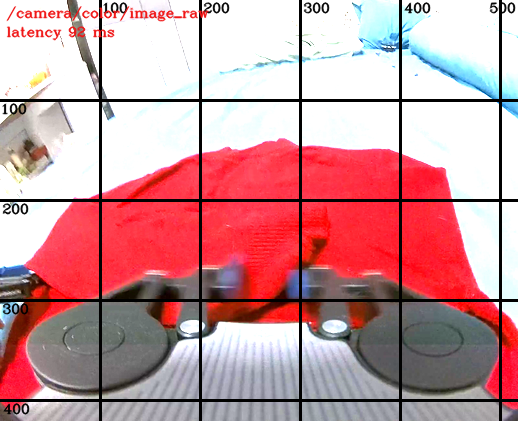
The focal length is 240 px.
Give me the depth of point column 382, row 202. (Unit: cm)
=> Somewhere near 16.5 centimetres.
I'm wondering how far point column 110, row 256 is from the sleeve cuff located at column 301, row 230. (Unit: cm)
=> Around 16.4 centimetres, point to point.
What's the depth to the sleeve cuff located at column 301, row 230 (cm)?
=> The sleeve cuff located at column 301, row 230 sits about 14.9 centimetres away.
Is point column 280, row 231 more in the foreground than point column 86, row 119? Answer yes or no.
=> Yes.
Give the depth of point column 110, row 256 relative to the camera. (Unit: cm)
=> Roughly 17.8 centimetres from the viewpoint.
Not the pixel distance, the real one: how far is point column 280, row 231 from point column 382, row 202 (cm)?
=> Best guess: 8.2 centimetres.
